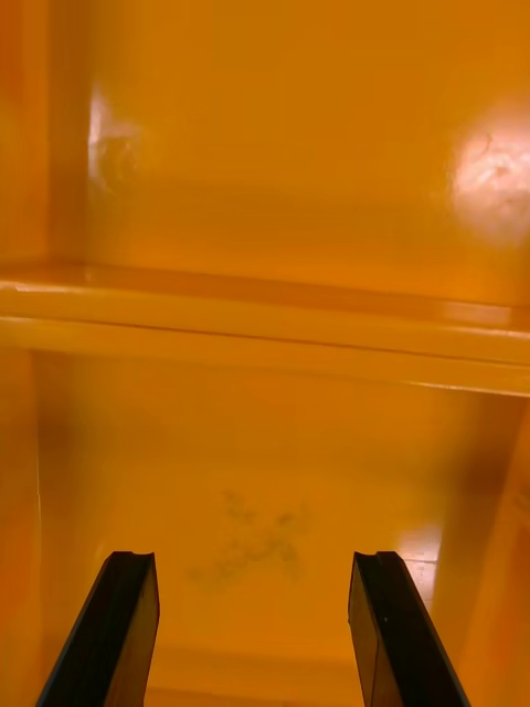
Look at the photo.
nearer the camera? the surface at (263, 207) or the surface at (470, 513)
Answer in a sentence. Between the surface at (263, 207) and the surface at (470, 513), the one more in the foreground is the surface at (263, 207).
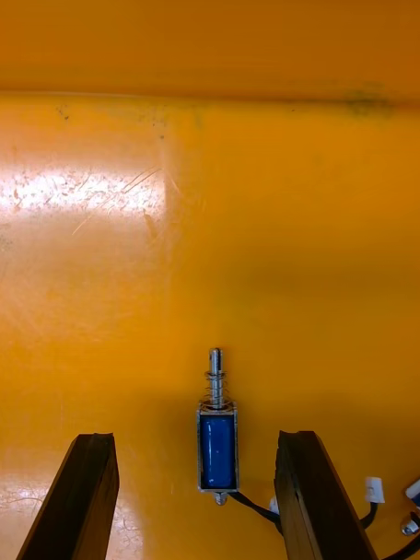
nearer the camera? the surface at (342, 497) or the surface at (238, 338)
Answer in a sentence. Between the surface at (342, 497) and the surface at (238, 338), the one more in the foreground is the surface at (342, 497).
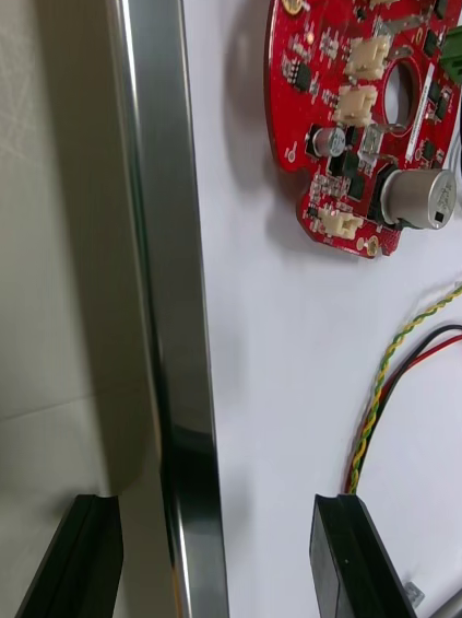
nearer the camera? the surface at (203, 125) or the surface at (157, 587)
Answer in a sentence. Between the surface at (203, 125) and the surface at (157, 587), the one more in the foreground is the surface at (203, 125).
